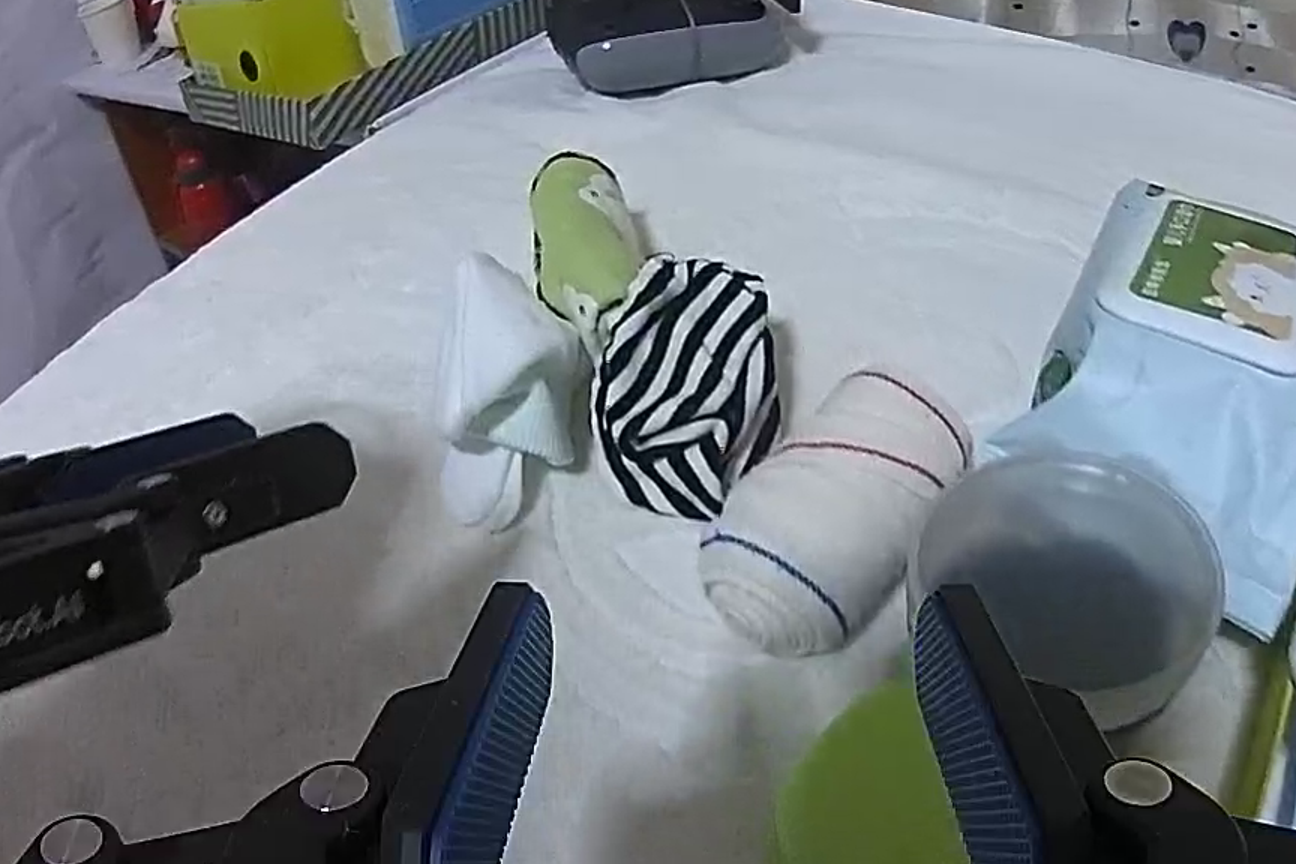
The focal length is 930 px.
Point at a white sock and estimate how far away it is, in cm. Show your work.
Position in the image: (497, 389)
Opposite edges: (512, 523), (516, 274)
Apparent size = sqrt((516 - 512)**2 + (523 - 274)**2) = 249 px
True size ~ 7.7 cm
Depth = focal length * true size / apparent size = 930 * 7.7 / 249 = 28.8 cm
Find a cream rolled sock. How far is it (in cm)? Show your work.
Position in the image: (837, 509)
Opposite edges: (736, 636), (931, 392)
Apparent size = sqrt((931 - 736)**2 + (636 - 392)**2) = 312 px
True size ~ 8.1 cm
Depth = focal length * true size / apparent size = 930 * 8.1 / 312 = 24.1 cm
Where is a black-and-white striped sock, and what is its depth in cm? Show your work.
Position in the image: (684, 389)
Opposite edges: (674, 516), (702, 260)
Apparent size = sqrt((702 - 674)**2 + (516 - 260)**2) = 258 px
True size ~ 8.2 cm
Depth = focal length * true size / apparent size = 930 * 8.2 / 258 = 29.6 cm
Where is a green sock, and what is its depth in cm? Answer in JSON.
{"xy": [579, 239], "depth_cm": 31.7}
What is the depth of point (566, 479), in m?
0.296
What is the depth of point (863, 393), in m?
0.243
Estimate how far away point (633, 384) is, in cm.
27.8
